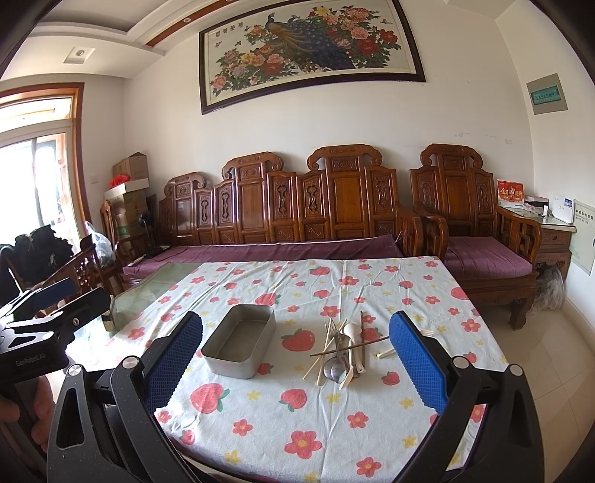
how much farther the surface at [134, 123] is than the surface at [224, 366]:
1.38 metres
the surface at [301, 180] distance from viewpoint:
1.55 metres
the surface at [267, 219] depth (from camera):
1.64 metres
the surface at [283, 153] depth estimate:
1.57 metres
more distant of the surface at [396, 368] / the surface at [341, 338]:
the surface at [341, 338]
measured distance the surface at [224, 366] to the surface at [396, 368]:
0.34 metres
